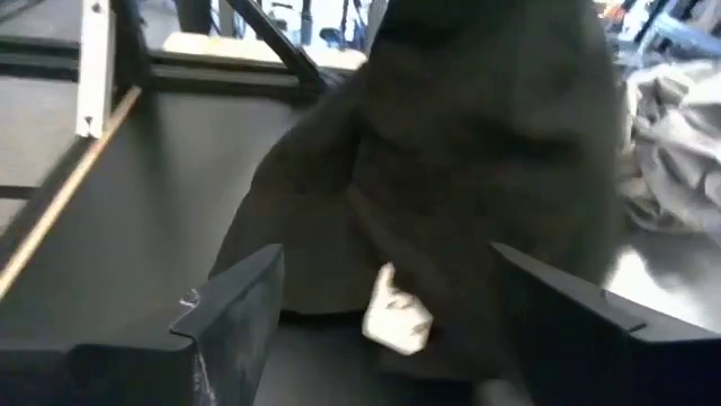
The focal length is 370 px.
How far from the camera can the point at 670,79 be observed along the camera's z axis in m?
0.416

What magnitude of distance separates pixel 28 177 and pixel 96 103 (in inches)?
3.98

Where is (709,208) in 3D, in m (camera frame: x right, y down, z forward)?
(0.359, 0.009, 0.371)

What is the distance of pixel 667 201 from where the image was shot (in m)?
0.381

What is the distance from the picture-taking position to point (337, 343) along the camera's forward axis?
0.250 metres

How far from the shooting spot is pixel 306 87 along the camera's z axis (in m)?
0.478

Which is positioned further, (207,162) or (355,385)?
(207,162)

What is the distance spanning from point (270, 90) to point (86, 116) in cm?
20.5

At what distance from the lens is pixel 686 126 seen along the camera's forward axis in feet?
1.195

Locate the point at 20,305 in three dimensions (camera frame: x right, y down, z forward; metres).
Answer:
(-0.219, 0.069, 0.236)

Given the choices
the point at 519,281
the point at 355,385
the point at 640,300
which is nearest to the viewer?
the point at 519,281

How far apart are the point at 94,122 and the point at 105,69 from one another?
57mm

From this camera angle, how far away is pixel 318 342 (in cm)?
24.9

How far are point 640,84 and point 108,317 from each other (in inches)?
22.17

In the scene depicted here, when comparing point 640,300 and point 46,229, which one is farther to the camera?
point 640,300

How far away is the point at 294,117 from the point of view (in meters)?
0.465

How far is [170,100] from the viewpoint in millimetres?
449
